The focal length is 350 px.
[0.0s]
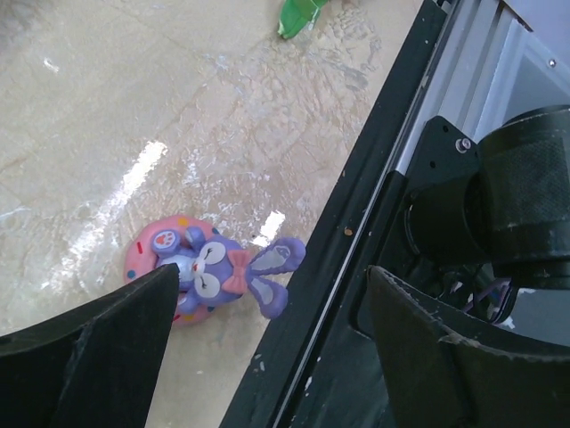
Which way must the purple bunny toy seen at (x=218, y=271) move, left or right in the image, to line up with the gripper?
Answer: right
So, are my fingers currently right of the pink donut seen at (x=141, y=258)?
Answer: Yes.
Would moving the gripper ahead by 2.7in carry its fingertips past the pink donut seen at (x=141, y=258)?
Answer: Yes.
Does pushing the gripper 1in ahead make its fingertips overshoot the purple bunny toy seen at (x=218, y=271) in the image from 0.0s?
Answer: Yes.
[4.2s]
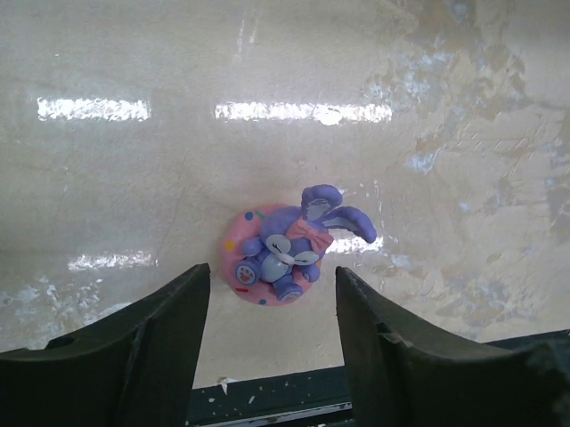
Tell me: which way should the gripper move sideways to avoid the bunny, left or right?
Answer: left
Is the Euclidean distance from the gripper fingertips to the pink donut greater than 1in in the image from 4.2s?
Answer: Yes.
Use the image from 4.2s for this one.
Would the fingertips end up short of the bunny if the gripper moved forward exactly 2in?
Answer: No.
